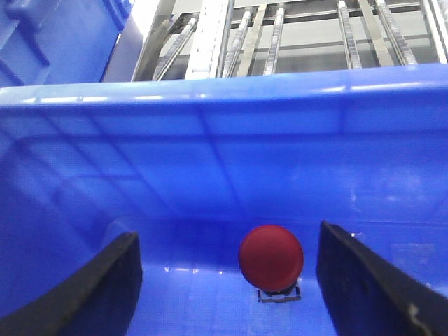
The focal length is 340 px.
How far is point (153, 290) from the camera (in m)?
0.28
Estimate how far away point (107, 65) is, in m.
0.42
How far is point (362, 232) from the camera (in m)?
0.27
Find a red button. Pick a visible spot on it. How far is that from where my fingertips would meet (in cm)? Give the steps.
Where the fingertips would meet: at (228, 253), depth ≈ 11.7 cm
Red button: at (271, 252), depth ≈ 20.1 cm
Forward = object depth - fingertip depth = 20.1 - 11.7 = 8.4 cm
Right of the fingertips ≈ 2.5 cm
Down from the fingertips ≈ 2.2 cm
Distance = √(forward² + right² + down²) = √(8.4² + 2.5² + 2.2²) = 9.0 cm
